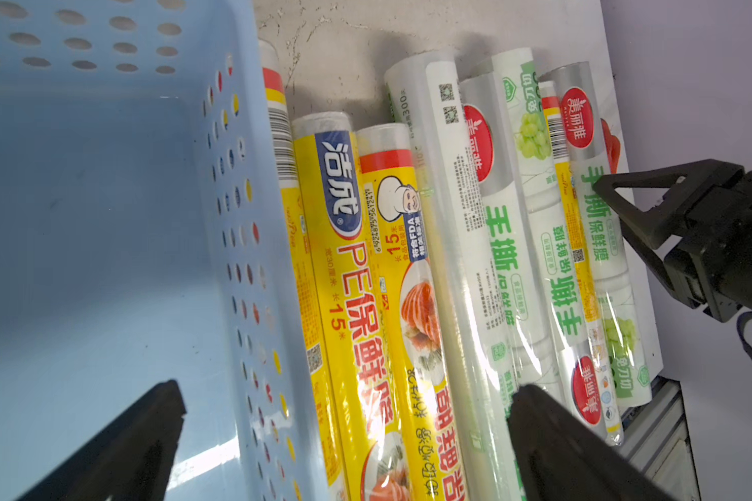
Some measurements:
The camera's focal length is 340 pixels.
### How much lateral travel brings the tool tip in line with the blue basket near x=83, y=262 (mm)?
left by 120mm

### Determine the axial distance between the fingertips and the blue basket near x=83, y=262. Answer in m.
about 0.06m

